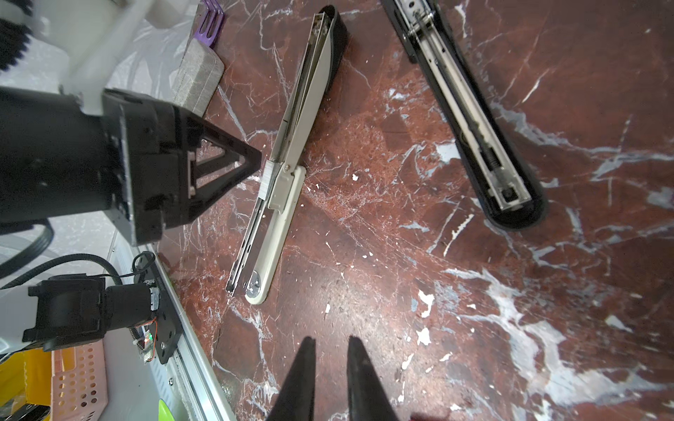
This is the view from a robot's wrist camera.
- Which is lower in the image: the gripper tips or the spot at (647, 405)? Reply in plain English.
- In the image, the spot at (647, 405) appears lower than the gripper tips.
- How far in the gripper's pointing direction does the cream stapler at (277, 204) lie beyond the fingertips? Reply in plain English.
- 16 cm more.
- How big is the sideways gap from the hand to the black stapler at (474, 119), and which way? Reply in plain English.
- My estimate is 9 cm to the right.
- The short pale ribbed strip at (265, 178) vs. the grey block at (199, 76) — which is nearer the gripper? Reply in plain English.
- closer: the short pale ribbed strip
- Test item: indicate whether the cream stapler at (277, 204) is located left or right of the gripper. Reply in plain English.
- Left for the cream stapler at (277, 204).
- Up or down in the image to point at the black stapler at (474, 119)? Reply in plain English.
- Move the hand up.
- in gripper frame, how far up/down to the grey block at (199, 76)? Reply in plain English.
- Move the gripper 10 cm up.
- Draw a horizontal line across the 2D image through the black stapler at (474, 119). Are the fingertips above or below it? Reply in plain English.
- The fingertips appear below the black stapler at (474, 119) in the 2D image.
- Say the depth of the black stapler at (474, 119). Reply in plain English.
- It's roughly 14 cm from the lens.
